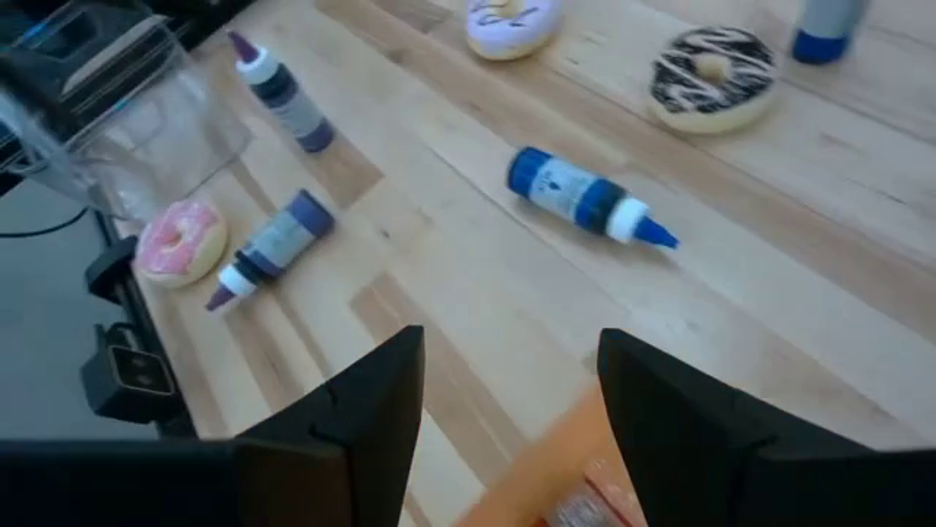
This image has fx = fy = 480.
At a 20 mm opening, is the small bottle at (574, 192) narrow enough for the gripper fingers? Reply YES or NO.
NO.
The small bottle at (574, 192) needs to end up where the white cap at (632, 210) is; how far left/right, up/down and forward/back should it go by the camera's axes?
Right 32 mm, then down 13 mm, then back 15 mm.
